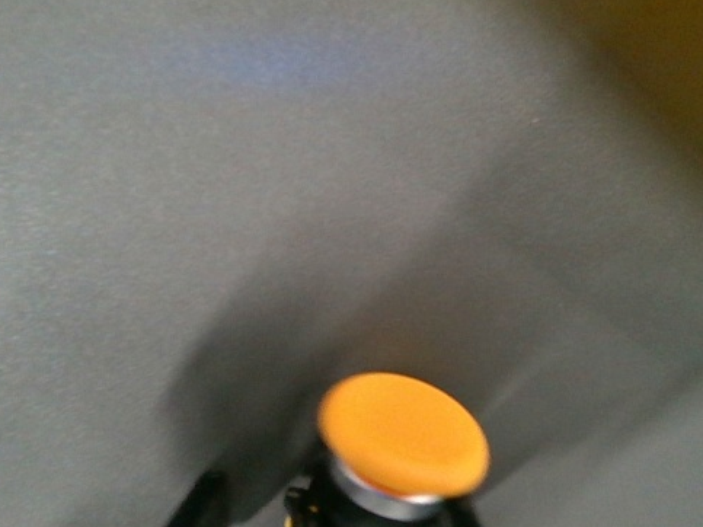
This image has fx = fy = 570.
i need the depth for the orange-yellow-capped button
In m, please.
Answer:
0.124
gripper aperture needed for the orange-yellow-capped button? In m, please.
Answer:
0.039
